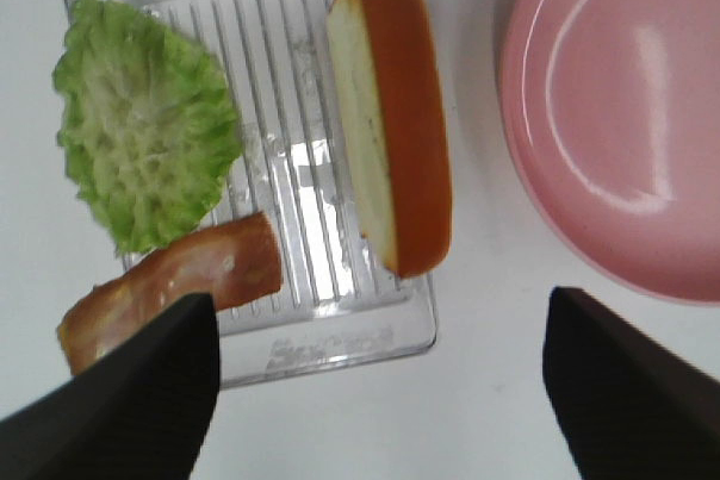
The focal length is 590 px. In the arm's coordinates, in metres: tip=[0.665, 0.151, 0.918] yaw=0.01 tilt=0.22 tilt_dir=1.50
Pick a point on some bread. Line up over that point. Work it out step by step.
Bread: at (399, 120)
Where the gripper would land: (371, 244)
Gap right in the image ≈ 0.006 m
Gap up in the image ≈ 0.041 m
Image right, in the arm's axes = (cos(yaw), sin(yaw)) = (cos(0.01), sin(0.01)) = (1.000, 0.010)
Image up, in the arm's axes = (-sin(yaw), cos(yaw)) = (-0.010, 1.000)
Move = gap right × image right + gap up × image up = 0.006 × (1.000, 0.010) + 0.041 × (-0.010, 1.000) = (0.006, 0.041) m
Goal = tip + move = (0.665, 0.151) + (0.006, 0.041) = (0.671, 0.192) m
Distance to move = √(0.006² + 0.041²) = 0.041 m
Lined up before the move (within 0.02 m)? 0.041 ≥ 0.02, so no
